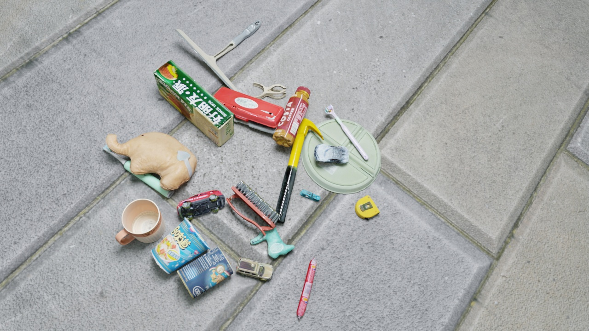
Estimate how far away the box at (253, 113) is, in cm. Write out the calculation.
Opposite edges: (213, 96), (280, 119)
Physical size: about 19.7 cm
Size in the image = sqrt((280 - 213)^2 + (119 - 96)^2) = 71 px
Focal length: about 420 px
Depth = focal length * physical size / size in the image = 420 * 19.7 / 71 = 116.5 cm
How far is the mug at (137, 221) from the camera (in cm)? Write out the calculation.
Opposite edges: (117, 233), (163, 233)
Physical size: about 10.9 cm
Size in the image = 163 - 117 = 46 px
Depth = focal length * physical size / size in the image = 420 * 10.9 / 46 = 99.5 cm
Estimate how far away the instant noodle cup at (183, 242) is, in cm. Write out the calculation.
Opposite edges: (157, 265), (198, 232)
Physical size: about 12.2 cm
Size in the image = sqrt((198 - 157)^2 + (265 - 232)^2) = 53 px
Depth = focal length * physical size / size in the image = 420 * 12.2 / 53 = 96.7 cm
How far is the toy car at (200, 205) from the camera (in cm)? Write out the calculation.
Opposite edges: (177, 212), (224, 197)
Physical size: about 12.4 cm
Size in the image = sqrt((224 - 177)^2 + (212 - 197)^2) = 49 px
Depth = focal length * physical size / size in the image = 420 * 12.4 / 49 = 106.3 cm
